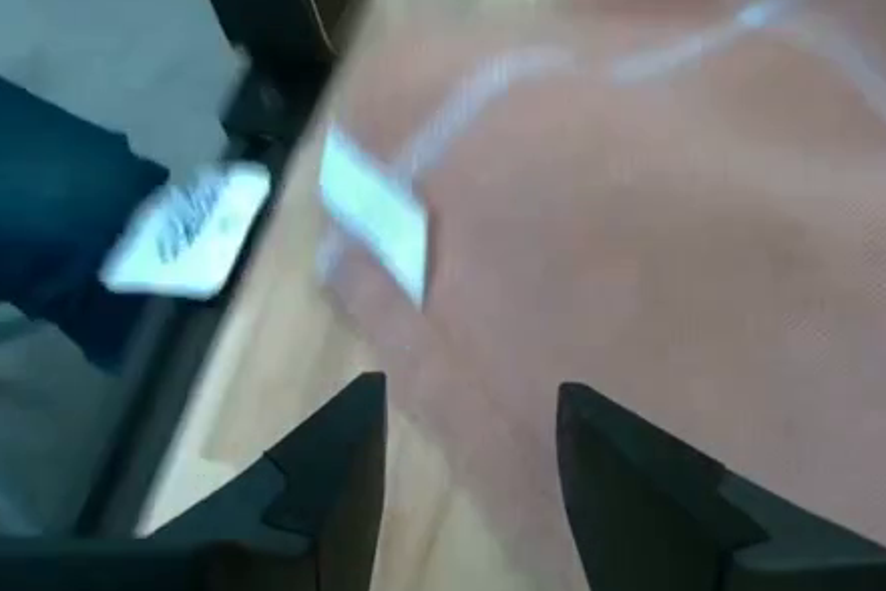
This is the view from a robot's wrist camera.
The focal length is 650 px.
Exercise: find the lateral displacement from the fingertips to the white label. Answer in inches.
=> 0.8 inches left.
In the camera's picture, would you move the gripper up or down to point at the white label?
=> Up.
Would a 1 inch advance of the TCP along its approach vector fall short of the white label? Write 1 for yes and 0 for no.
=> 1
